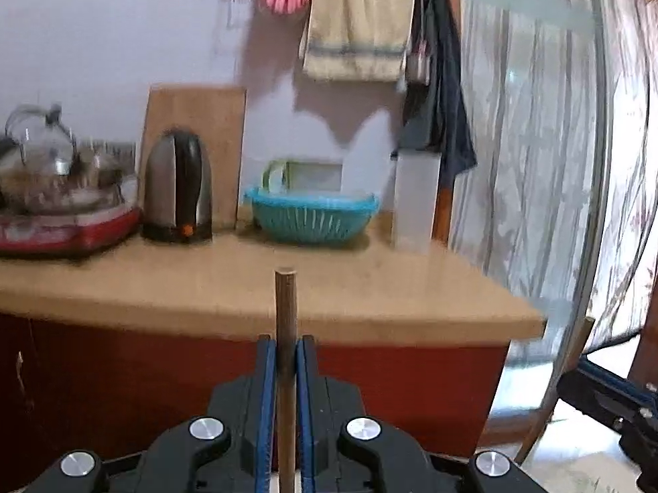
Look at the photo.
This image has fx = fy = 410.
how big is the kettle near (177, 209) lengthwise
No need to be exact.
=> Best guess, 23 cm.
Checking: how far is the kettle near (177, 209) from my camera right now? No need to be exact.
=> The camera is 78 cm from the kettle near (177, 209).
